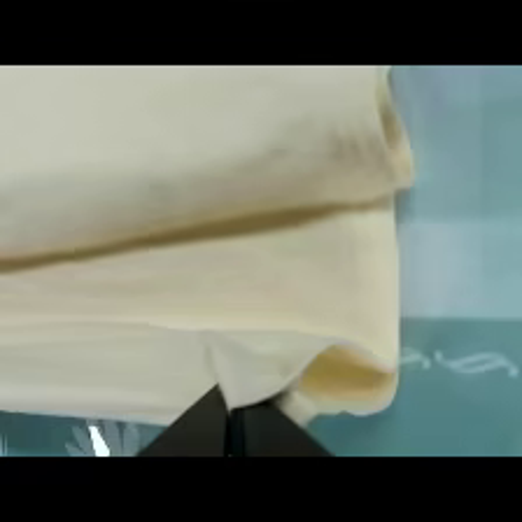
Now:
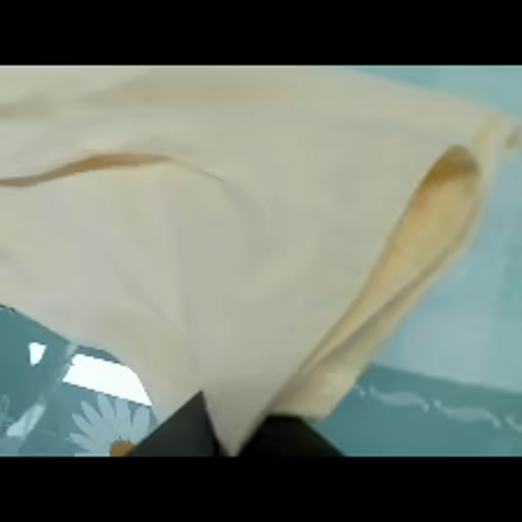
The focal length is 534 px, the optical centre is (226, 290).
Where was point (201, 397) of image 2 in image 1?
on the gripper
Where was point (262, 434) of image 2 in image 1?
on the gripper
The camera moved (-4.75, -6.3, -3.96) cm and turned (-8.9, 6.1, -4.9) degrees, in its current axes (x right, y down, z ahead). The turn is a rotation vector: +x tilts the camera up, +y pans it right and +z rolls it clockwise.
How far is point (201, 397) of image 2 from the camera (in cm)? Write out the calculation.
Same point in image 1: it moves with the camera, so can't triangulate
Depth ≈ 17.5 cm
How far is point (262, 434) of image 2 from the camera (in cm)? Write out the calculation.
Same point in image 1: it moves with the camera, so can't triangulate
Depth ≈ 14.9 cm
